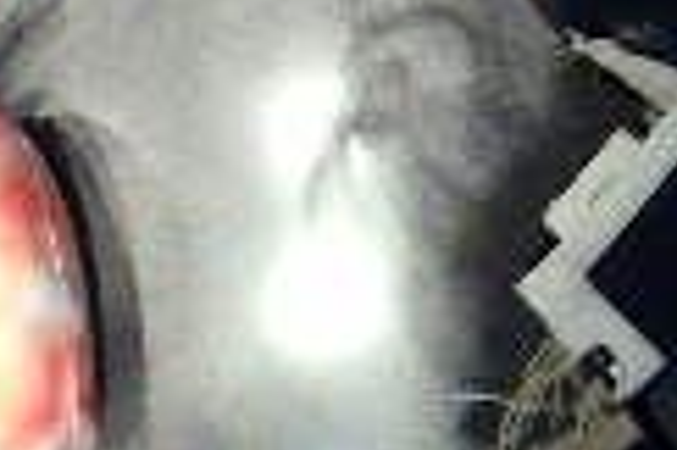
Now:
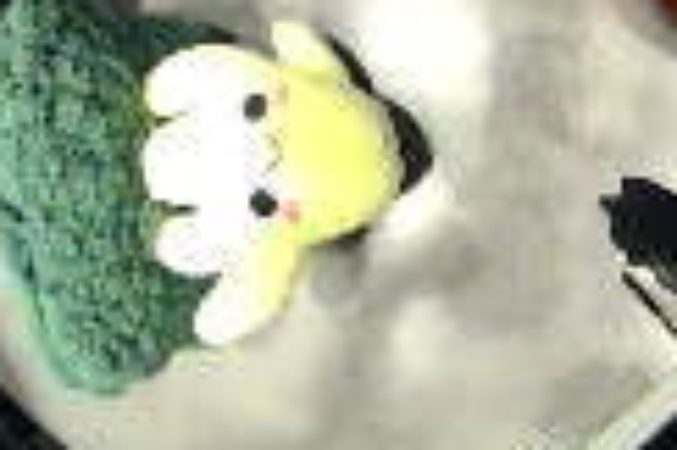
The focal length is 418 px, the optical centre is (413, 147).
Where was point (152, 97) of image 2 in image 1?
out of view
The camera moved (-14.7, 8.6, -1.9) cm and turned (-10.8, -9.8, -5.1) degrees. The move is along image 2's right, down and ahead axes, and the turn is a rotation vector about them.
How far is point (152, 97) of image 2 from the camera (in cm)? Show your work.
Same point in image 1: out of view, so can't triangulate
Depth ≈ 12.6 cm
